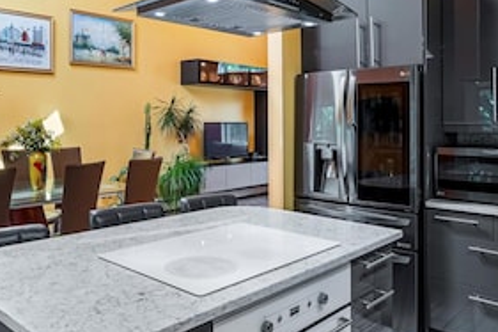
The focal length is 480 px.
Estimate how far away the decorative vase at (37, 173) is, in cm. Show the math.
Edges: (37, 151), (37, 190)
Actual size: about 33.4 cm
Apparent size = 190 - 151 = 39 px
Distance from the camera = focal length * actual size / apparent size = 480 * 33.4 / 39 = 411.1 cm
